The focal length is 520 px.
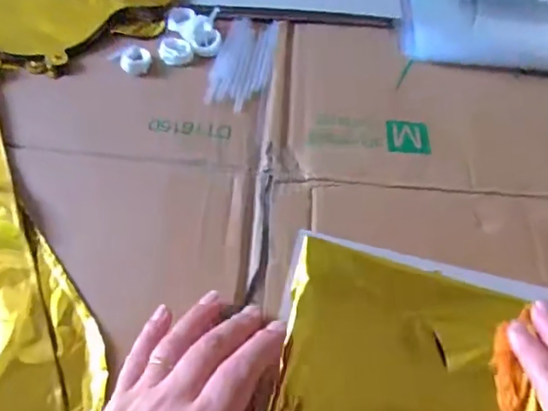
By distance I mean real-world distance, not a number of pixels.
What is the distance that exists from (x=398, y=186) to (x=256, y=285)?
132 mm

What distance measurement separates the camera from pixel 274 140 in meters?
0.41

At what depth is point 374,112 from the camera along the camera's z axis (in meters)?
0.43

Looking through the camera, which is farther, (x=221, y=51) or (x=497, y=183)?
(x=221, y=51)

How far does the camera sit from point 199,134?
15.98 inches

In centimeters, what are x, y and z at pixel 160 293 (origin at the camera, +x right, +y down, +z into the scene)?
(-7.2, 5.6, 33.1)

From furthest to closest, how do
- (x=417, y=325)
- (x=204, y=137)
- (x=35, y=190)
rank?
(x=204, y=137) > (x=35, y=190) > (x=417, y=325)

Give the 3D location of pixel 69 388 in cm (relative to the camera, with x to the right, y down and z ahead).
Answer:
(-11.5, 10.3, 29.5)

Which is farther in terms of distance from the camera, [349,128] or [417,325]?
[349,128]

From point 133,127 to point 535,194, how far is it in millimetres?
308

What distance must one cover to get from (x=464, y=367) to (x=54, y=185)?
0.961 ft

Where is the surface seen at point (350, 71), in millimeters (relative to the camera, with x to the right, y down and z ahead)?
(67, -117, 461)

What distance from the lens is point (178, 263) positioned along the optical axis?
1.133 ft

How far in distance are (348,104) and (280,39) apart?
0.09 metres

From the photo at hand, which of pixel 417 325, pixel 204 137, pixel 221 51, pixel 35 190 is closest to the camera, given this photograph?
pixel 417 325

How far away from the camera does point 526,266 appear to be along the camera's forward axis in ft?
1.20

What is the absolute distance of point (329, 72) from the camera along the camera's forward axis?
0.46 m

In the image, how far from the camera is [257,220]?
0.37 m

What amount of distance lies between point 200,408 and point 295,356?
79 millimetres

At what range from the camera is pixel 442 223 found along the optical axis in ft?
1.23

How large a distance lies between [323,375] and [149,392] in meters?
0.10

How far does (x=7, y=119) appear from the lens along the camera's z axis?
40.1cm

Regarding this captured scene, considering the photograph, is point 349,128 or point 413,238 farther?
point 349,128
